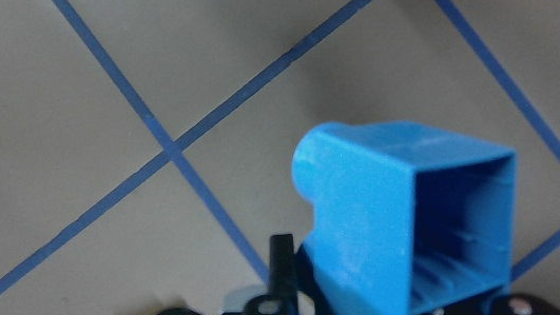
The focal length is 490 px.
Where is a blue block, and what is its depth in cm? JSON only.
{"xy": [411, 199], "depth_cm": 10.5}
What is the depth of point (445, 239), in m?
0.14
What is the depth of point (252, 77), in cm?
38.9
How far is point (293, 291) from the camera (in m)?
0.12
